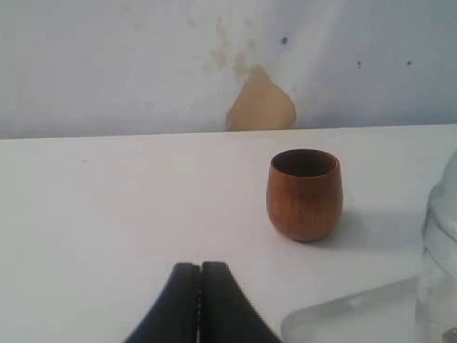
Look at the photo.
Q: How wide is the brown wooden cup from the gripper's point of view (millimetres)? Answer in JSON.
A: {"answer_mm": 71}
Q: I'd like the distance from the camera to the brown wooden cup. Answer in millimetres. Answer in JSON.
A: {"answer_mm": 412}
